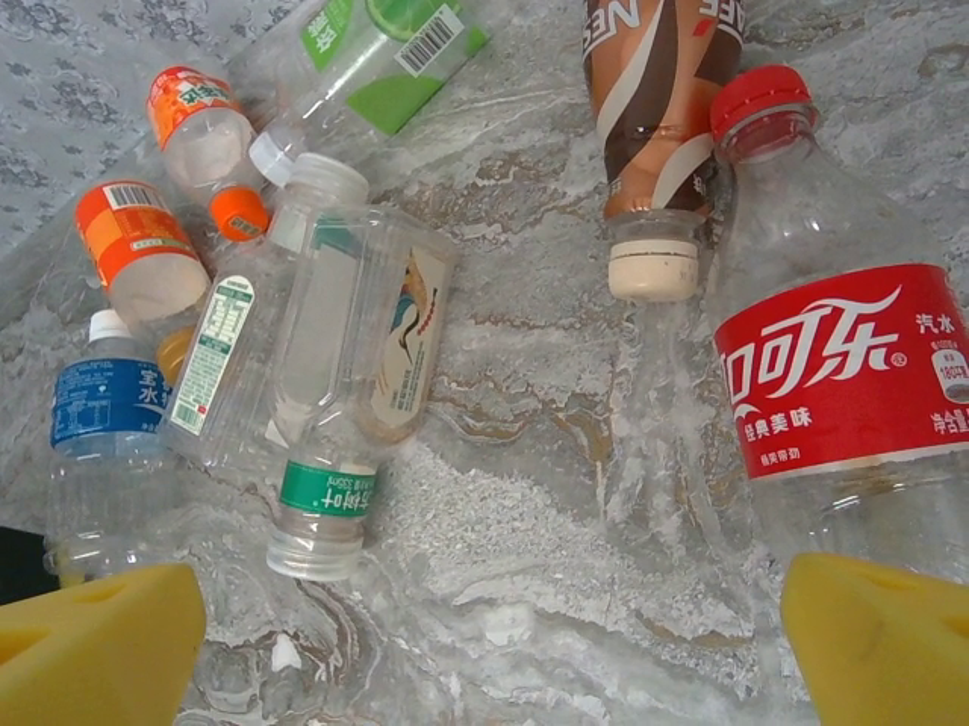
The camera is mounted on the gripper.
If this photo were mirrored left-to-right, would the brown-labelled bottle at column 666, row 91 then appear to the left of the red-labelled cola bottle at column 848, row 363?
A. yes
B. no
B

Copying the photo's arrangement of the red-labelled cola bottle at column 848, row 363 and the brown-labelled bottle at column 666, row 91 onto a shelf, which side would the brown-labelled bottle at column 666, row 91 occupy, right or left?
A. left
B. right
A

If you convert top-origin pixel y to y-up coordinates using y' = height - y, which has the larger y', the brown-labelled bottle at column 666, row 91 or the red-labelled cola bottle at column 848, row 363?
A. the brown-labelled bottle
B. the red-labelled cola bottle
A

